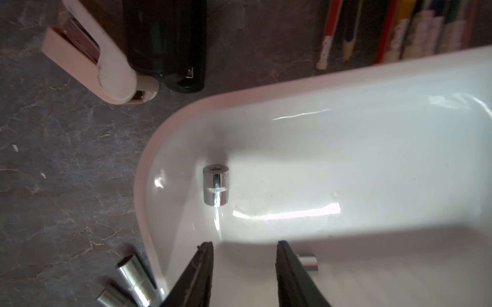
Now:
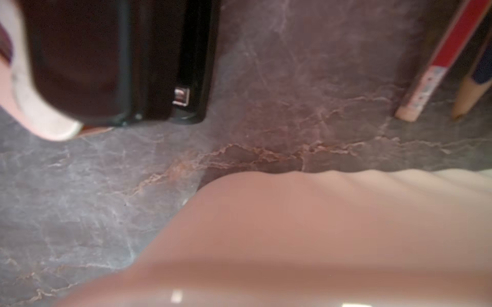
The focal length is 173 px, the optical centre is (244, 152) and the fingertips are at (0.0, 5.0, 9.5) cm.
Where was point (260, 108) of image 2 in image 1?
[236, 75]
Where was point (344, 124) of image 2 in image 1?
[289, 79]
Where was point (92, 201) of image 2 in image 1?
[131, 159]
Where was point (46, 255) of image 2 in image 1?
[97, 209]
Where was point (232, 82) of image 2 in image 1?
[218, 62]
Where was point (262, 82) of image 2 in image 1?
[236, 59]
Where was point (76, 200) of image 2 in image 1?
[119, 160]
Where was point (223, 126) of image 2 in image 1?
[215, 91]
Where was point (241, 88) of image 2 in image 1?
[224, 65]
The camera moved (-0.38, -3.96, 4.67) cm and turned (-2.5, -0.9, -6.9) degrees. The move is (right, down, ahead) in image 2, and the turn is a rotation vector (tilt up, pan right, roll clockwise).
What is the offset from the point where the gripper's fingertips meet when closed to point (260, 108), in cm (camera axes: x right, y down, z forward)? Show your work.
Same point in image 1: (236, 75)
Lens distortion: small, but non-square pixels can throw off triangulation
Depth by eye ≈ 7.8 cm
Right of the camera = (x − centre x) × depth ÷ focal length = (260 − 244) × 7.8 ÷ 173 = 0.7 cm
Down from the camera = (y − centre y) × depth ÷ focal length = (108 − 152) × 7.8 ÷ 173 = -2.0 cm
From the fingertips = (right, down, depth) − fingertips = (0.7, -2.0, 7.8) − (0.0, 5.0, 9.5) = (0.7, -7.0, -1.7) cm
Is that point where the fingertips would close? no
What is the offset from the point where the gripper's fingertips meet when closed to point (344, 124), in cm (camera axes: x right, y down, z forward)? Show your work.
Same point in image 1: (289, 79)
Lens distortion: small, but non-square pixels can throw off triangulation
Depth by eye ≈ 7.6 cm
Right of the camera = (x − centre x) × depth ÷ focal length = (344 − 244) × 7.6 ÷ 173 = 4.4 cm
Down from the camera = (y − centre y) × depth ÷ focal length = (124 − 152) × 7.6 ÷ 173 = -1.2 cm
From the fingertips = (right, down, depth) − fingertips = (4.4, -1.2, 7.6) − (0.0, 5.0, 9.5) = (4.4, -6.2, -1.9) cm
Is that point where the fingertips would close? no
